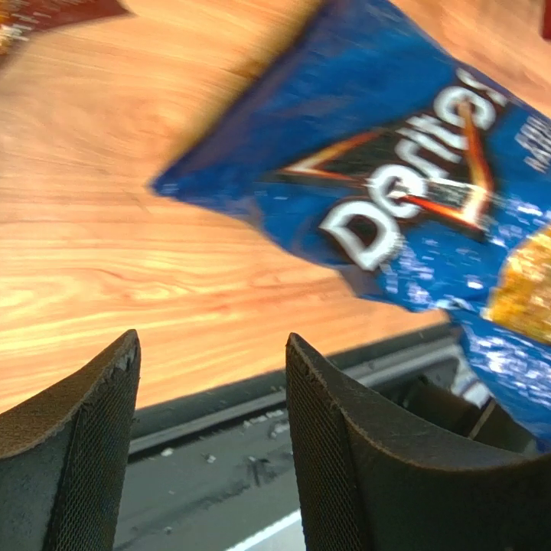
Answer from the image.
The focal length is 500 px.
Only counting the approach direction, the bag located at column 382, row 159 is forward of the fingertip plane by 4.5 inches.
Compared with the fingertips, the bag located at column 382, row 159 sits off to the side by 3.1 inches right.
